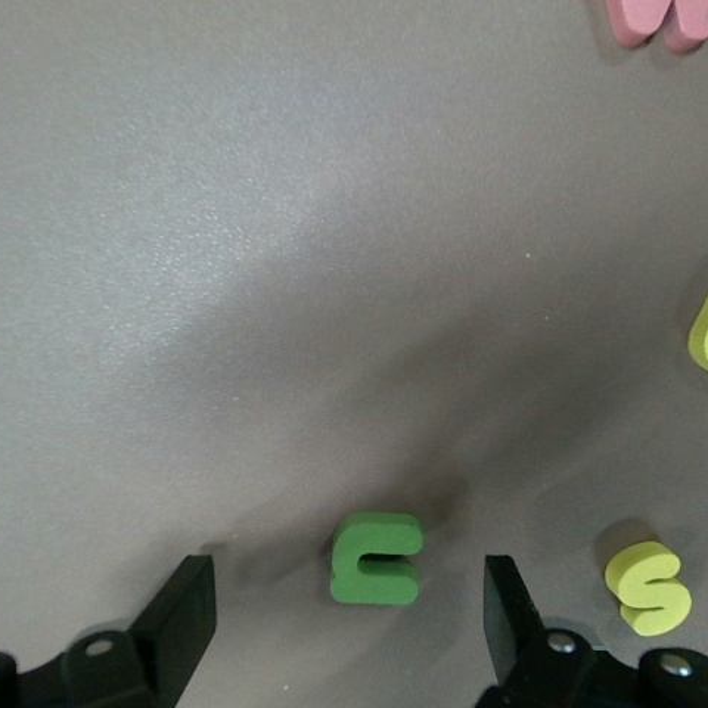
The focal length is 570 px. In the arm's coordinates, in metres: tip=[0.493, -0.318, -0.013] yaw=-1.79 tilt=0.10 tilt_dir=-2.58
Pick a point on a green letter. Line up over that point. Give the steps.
Green letter: pixel (376, 558)
Spot straight below the gripper: (349, 576)
Gap right in the picture ≈ 0.008 m
Gap up in the picture ≈ 0.007 m
Picture right, in the arm's axes = (cos(yaw), sin(yaw)) = (cos(-1.79), sin(-1.79)) = (-0.217, -0.976)
Picture up, in the arm's axes = (-sin(yaw), cos(yaw)) = (0.976, -0.217)
Move = gap right × picture right + gap up × picture up = 0.008 × (-0.217, -0.976) + 0.007 × (0.976, -0.217) = (0.005, -0.009) m
New position = tip + move = (0.493, -0.318) + (0.005, -0.009) = (0.498, -0.327) m
Distance to move = √(0.005² + (-0.009)²) = 0.010 m
Lined up before the move (within 0.02 m)? 0.010 < 0.02, so yes
